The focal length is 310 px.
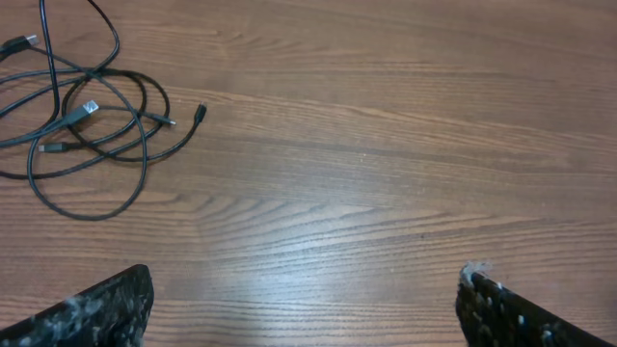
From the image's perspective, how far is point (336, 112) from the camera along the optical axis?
1.561 ft

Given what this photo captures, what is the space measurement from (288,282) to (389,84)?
1.158 ft

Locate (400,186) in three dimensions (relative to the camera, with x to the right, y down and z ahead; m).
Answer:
(0.129, 0.017, 0.443)

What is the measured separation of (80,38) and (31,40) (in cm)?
5.7

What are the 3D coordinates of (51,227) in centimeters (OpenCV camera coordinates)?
(-28.5, 5.9, 34.3)

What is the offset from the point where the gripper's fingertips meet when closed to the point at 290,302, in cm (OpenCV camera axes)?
(-2.0, 11.2, 26.1)

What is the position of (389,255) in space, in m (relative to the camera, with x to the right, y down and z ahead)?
(0.103, 0.104, 0.399)

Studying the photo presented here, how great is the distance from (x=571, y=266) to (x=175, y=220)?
1.766 feet

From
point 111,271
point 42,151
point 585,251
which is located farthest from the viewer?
point 585,251

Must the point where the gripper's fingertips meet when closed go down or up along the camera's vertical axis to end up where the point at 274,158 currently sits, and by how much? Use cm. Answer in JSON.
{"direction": "up", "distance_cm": 5.5}

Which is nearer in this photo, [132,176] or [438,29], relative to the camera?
[132,176]

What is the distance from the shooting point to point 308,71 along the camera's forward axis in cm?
49.9

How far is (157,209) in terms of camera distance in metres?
0.371

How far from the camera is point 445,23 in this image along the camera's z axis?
24.07 inches

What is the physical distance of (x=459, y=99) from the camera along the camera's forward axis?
53.2 cm

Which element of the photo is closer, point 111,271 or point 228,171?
point 111,271

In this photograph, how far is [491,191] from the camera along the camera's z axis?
46.7cm

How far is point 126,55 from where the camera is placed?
453mm

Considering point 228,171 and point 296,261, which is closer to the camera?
point 296,261

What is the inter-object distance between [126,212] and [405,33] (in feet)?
1.775

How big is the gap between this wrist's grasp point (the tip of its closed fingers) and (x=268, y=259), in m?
0.288

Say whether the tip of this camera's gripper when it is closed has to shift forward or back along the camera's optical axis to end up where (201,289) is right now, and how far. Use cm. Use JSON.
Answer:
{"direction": "forward", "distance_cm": 25.0}

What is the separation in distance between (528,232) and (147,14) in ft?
2.187

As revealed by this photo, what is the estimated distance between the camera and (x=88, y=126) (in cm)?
39.7

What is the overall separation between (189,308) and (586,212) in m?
0.586

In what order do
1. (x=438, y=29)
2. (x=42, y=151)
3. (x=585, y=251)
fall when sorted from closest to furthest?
(x=42, y=151) < (x=585, y=251) < (x=438, y=29)

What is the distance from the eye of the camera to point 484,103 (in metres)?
0.539
